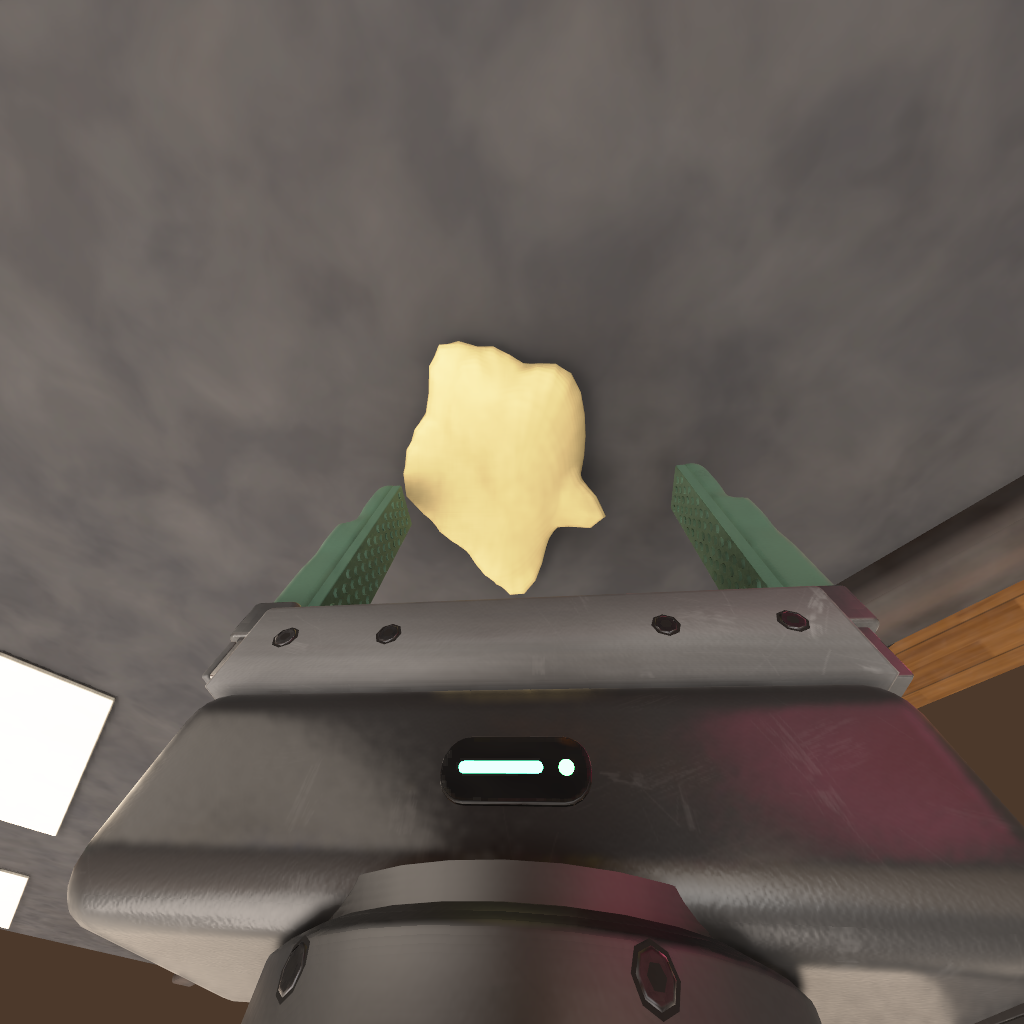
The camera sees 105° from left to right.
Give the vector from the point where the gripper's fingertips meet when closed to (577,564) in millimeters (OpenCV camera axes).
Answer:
(25, 35, 45)

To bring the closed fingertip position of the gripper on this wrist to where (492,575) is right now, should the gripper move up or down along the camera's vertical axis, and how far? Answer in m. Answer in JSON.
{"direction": "down", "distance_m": 0.038}

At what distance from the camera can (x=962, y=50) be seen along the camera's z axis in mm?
109

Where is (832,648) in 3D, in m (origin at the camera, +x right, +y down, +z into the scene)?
(0.050, 0.021, 0.061)

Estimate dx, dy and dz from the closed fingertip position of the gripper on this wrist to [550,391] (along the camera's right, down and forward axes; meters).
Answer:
(0.005, -0.038, -0.019)

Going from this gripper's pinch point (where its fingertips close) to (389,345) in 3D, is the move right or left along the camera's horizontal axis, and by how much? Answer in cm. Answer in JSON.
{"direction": "left", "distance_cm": 5.9}

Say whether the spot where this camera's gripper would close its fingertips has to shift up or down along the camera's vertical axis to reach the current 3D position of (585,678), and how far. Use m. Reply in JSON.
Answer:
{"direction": "down", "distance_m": 0.033}

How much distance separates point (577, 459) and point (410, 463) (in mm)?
72

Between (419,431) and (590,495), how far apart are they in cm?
7.7

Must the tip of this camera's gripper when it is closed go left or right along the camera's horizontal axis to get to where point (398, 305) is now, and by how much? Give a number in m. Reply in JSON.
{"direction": "left", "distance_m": 0.053}

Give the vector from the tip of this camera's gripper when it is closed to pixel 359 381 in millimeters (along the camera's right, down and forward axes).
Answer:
(-74, -49, 2)

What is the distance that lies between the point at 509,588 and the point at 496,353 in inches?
4.48

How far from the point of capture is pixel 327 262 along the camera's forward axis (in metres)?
0.144

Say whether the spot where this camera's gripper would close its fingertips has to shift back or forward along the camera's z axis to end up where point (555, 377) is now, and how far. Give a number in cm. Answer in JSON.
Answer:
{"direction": "back", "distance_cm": 1.9}

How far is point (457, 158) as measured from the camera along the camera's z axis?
0.417 feet

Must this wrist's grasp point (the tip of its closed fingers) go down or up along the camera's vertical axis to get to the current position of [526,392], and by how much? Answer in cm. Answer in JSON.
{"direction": "up", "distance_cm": 3.7}

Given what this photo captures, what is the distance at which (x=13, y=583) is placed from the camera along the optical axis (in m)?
0.240

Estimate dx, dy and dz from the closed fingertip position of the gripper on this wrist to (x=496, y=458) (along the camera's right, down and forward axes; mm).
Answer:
(-16, -14, -11)

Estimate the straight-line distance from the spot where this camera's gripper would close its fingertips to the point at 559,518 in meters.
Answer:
0.016

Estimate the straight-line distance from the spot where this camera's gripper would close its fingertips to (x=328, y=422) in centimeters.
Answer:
9.9
